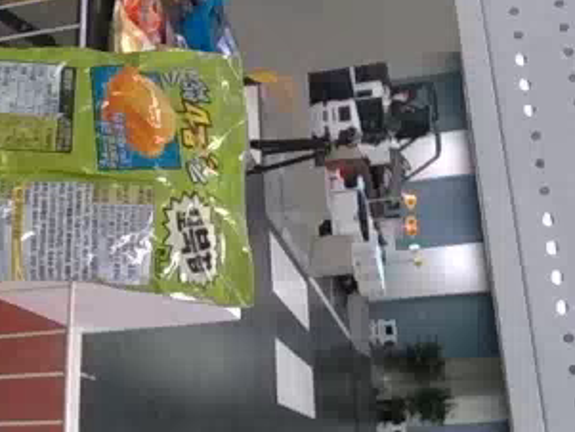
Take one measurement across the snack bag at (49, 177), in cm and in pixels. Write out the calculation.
Real size ≈ 14.0 cm
Edges: (48, 279), (52, 47)
Apparent size = √((52 - 48)² + (279 - 47)²) = 232 px
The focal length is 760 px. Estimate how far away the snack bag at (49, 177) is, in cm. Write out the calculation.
Depth = focal length × real size / apparent size = 760 × 14.0 / 232 = 45.9 cm
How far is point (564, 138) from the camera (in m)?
0.41
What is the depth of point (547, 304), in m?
0.39
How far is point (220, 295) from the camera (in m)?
0.45
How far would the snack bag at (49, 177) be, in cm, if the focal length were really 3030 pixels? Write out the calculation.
Depth = focal length × real size / apparent size = 3030 × 14.0 / 232 = 182.8 cm
